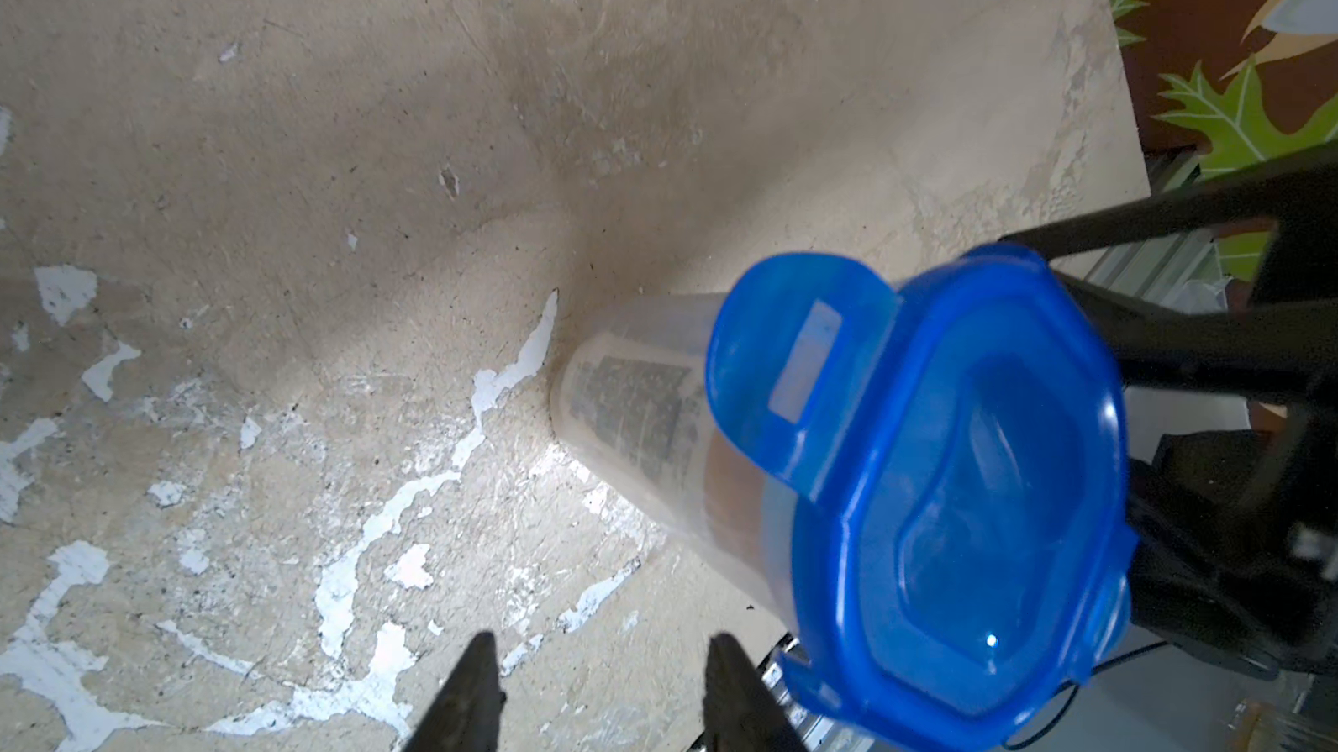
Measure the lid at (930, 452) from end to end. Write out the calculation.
Physical size ≈ 8.1 cm
Edge pixels: (885, 282), (1007, 737)
Size in the image = √((1007 - 885)² + (737 - 282)²) = 471 px
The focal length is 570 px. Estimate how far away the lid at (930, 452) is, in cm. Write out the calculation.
Distance = focal length · physical size / size in the image = 570 · 8.1 / 471 = 9.8 cm
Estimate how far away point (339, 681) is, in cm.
19.5
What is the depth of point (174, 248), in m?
0.167
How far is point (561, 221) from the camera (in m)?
0.217
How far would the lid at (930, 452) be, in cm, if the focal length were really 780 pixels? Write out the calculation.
Distance = focal length · physical size / size in the image = 780 · 8.1 / 471 = 13.4 cm
